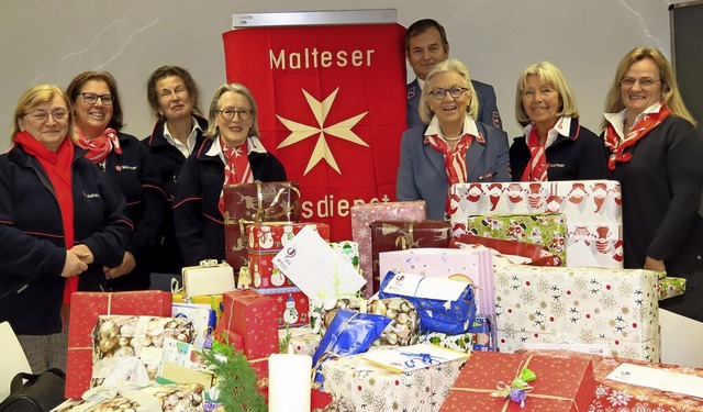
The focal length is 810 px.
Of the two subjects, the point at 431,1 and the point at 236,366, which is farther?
the point at 431,1

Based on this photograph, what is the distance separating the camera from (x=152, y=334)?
2004 mm

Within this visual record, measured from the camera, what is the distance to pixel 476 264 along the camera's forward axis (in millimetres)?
2074

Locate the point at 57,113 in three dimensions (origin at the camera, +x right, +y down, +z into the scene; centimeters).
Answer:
(-116, -36, 320)

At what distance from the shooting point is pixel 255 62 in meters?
4.04

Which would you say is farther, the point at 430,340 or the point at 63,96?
the point at 63,96

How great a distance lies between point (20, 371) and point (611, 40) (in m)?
4.06

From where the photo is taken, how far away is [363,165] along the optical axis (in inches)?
160

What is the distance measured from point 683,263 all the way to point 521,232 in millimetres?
1454

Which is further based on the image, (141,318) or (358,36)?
(358,36)

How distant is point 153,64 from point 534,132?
2807 millimetres

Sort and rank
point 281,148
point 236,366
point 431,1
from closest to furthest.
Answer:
point 236,366 < point 281,148 < point 431,1

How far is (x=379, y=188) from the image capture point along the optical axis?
13.4ft

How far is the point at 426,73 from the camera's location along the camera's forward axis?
409cm

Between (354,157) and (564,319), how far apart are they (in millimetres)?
2186

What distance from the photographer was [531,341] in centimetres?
204

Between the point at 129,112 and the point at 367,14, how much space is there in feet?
6.82

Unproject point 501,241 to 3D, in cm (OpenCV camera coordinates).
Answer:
(43, 10, 235)

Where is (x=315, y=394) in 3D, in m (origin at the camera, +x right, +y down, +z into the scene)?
(-0.07, 0.39, 1.66)

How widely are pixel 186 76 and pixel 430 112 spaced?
1.28 m

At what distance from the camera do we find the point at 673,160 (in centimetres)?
339

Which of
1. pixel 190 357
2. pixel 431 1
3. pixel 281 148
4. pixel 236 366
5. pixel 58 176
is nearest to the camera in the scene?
pixel 236 366

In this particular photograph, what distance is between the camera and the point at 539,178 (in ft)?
11.3
